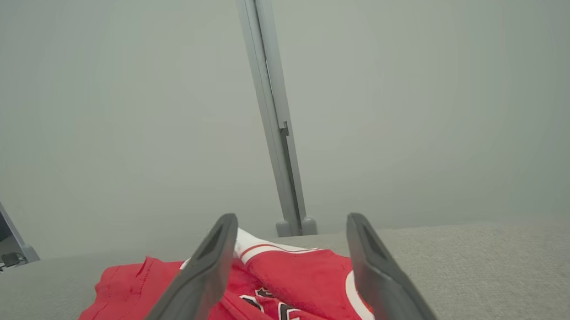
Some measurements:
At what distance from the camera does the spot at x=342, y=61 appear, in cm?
61.5
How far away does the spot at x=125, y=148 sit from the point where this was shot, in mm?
757
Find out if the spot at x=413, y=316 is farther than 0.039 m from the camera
yep
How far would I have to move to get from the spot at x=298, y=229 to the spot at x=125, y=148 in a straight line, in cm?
52.7
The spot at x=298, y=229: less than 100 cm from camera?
yep
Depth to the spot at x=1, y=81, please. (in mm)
756
